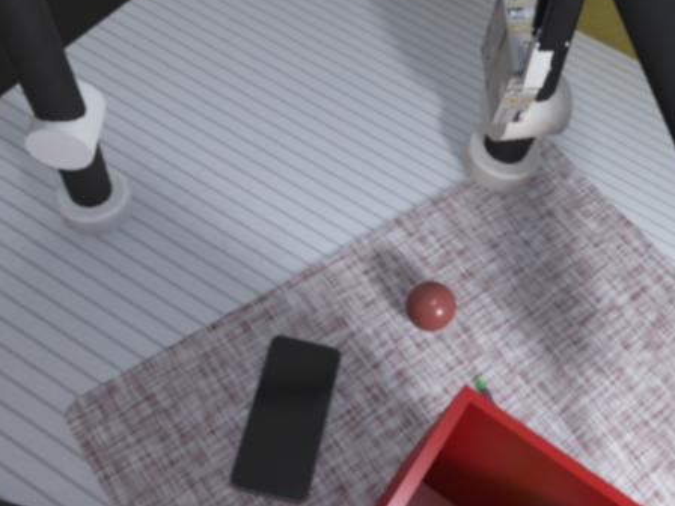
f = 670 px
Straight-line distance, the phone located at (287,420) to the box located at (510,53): thirty-nine centimetres.
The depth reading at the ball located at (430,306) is sixty-seven centimetres.
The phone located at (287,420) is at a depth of sixty-four centimetres.
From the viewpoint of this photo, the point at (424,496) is sixty-two centimetres away.
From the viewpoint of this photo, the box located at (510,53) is forty-nine centimetres away.
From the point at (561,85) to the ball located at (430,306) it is twenty-nine centimetres.
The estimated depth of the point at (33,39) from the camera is fifty-two centimetres.
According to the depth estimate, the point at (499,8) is fifty-one centimetres from the camera.
